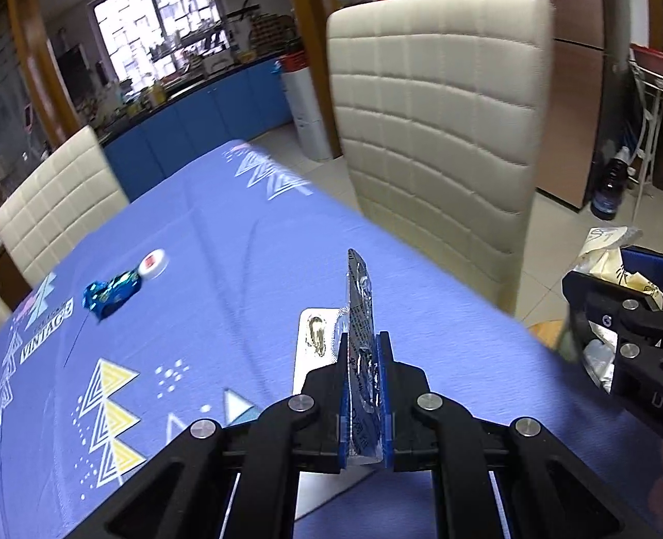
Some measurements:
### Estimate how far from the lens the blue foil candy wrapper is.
~29.0 cm

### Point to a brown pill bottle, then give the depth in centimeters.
not in the image

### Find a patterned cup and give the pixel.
no patterned cup visible

